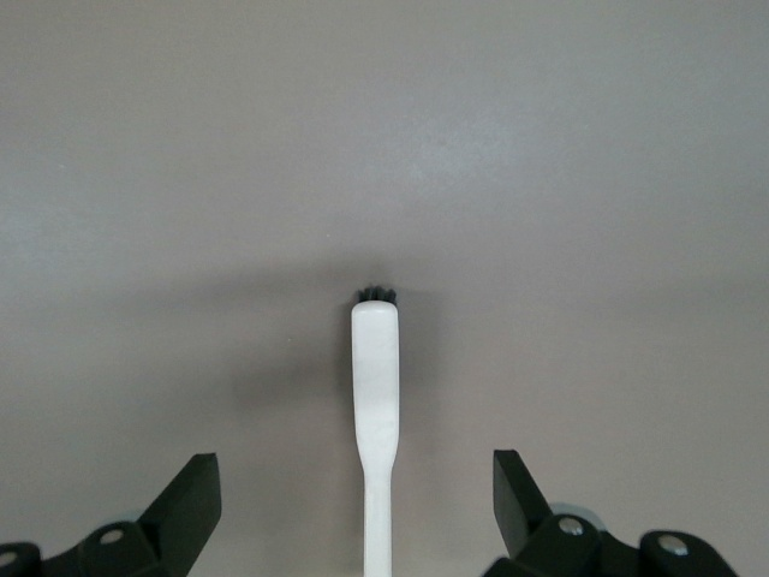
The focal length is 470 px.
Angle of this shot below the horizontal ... 79 degrees
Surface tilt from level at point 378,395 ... 3 degrees
